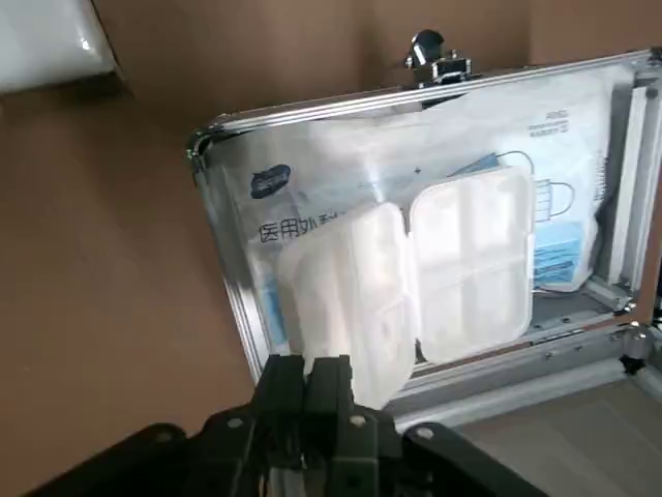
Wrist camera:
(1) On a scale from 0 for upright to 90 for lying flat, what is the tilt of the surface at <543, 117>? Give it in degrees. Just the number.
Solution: 83
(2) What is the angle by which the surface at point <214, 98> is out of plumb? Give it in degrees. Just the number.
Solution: 90
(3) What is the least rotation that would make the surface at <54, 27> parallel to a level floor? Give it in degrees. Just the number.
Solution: 3
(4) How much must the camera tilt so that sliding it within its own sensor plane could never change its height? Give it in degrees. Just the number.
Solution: 23
